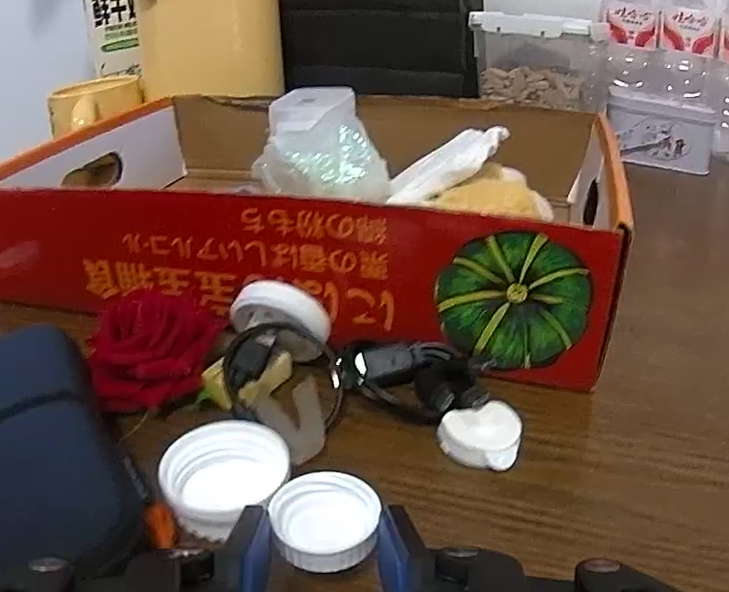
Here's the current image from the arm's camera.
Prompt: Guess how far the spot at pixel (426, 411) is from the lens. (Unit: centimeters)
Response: approx. 23.2 cm

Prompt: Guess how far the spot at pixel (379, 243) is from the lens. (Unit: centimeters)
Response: approx. 24.7 cm

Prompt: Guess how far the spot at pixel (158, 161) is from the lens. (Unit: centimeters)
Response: approx. 48.8 cm

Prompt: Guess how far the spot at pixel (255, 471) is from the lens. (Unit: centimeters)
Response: approx. 19.1 cm

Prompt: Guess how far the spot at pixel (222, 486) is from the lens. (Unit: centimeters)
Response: approx. 18.7 cm

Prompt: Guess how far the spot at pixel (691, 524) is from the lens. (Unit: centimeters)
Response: approx. 18.8 cm

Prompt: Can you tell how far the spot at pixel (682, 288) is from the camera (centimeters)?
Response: approx. 34.4 cm

